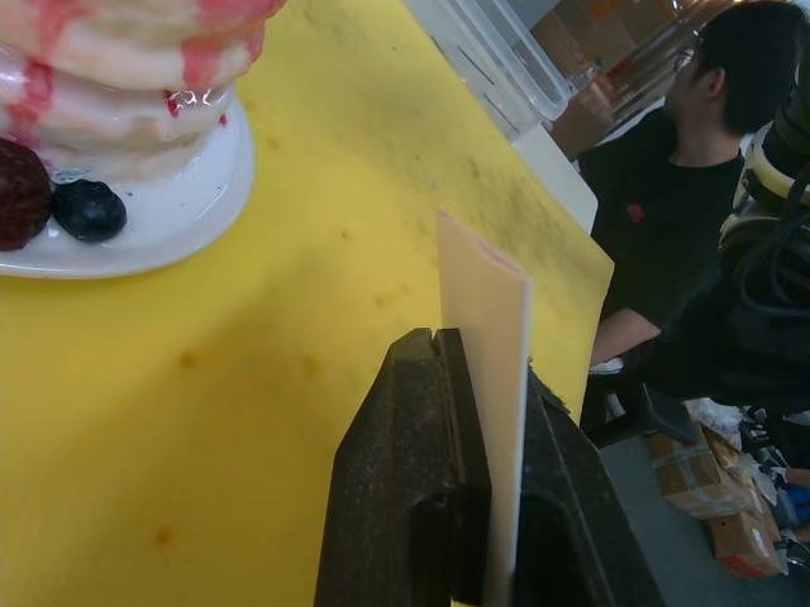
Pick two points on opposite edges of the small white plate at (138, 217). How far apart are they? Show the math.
Physical size: about 2.0 cm
Endpoints: (117, 183), (167, 263)
Size in pixels = sqrt((167 - 117)^2 + (263 - 183)^2) = 94 px
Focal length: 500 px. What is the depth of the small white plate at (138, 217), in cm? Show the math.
Depth = focal length * physical size / size in pixels = 500 * 2.0 / 94 = 10.6 cm
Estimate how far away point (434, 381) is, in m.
0.07
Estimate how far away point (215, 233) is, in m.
0.12
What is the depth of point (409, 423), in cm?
6.3
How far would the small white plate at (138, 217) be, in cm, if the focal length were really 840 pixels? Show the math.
Depth = focal length * physical size / size in pixels = 840 * 2.0 / 94 = 17.9 cm
